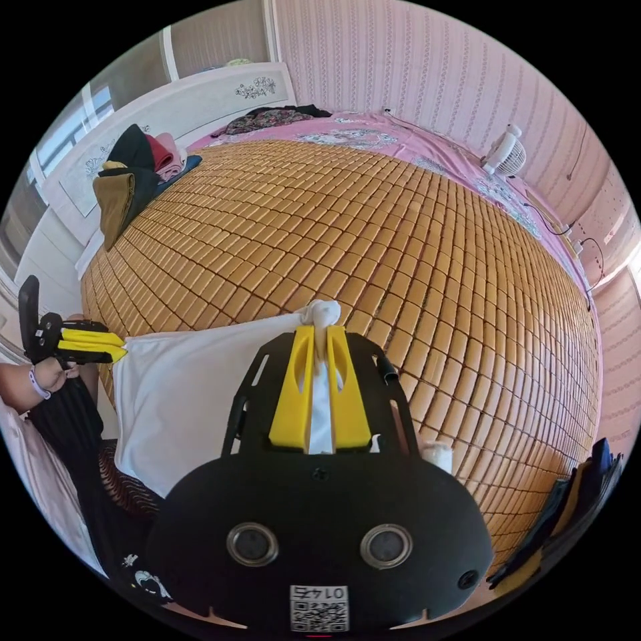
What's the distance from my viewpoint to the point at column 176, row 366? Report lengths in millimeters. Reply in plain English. In this image, the depth of the point at column 176, row 366 is roughly 174 millimeters.
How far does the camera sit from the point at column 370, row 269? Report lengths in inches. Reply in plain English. The range from the camera to the point at column 370, row 269 is 8.4 inches.
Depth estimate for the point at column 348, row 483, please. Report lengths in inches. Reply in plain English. The point at column 348, row 483 appears at a camera distance of 1.6 inches.
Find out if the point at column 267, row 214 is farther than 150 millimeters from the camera yes
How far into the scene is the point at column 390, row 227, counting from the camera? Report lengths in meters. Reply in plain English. The range from the camera to the point at column 390, row 227 is 0.244 meters.
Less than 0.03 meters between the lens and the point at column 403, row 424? no
